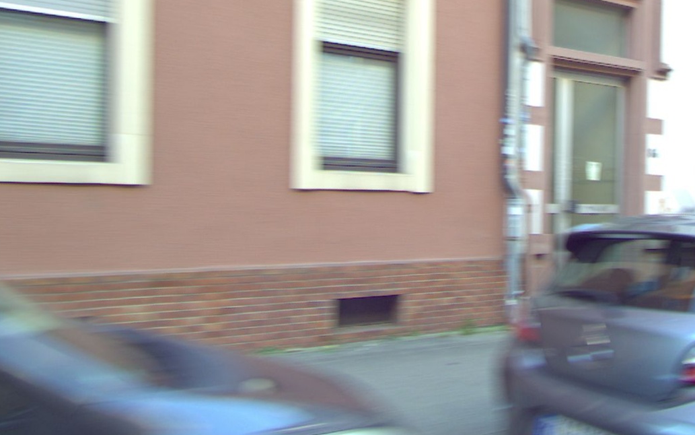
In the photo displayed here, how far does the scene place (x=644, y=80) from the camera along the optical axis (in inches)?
312

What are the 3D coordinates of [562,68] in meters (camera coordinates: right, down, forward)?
(2.53, -1.69, 7.56)

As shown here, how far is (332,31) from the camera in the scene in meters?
6.26

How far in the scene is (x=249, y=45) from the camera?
5.72 meters

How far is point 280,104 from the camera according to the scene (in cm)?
589

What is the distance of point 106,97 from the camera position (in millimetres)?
5381

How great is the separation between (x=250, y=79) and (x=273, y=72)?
0.71 ft

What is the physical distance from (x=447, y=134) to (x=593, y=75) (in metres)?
2.47

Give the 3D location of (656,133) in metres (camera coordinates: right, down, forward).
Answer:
(3.94, -1.03, 8.08)

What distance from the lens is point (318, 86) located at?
21.0 feet

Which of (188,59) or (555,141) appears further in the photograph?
(555,141)

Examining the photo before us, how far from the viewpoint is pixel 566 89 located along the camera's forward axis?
28.8 ft

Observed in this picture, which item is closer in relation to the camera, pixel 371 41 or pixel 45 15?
pixel 45 15

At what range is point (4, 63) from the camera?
17.2 feet

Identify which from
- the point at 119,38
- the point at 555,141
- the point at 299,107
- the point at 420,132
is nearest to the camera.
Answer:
the point at 119,38

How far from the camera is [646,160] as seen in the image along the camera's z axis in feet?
26.3

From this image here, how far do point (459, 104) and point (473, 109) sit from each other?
0.17 metres

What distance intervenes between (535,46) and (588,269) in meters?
4.06

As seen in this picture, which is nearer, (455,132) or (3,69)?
(3,69)

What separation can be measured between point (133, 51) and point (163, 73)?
0.27 m

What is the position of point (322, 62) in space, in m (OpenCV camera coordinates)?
(-0.23, -1.43, 6.39)

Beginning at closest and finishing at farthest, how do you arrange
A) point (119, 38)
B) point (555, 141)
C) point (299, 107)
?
point (119, 38), point (299, 107), point (555, 141)

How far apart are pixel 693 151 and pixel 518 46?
10.7 feet
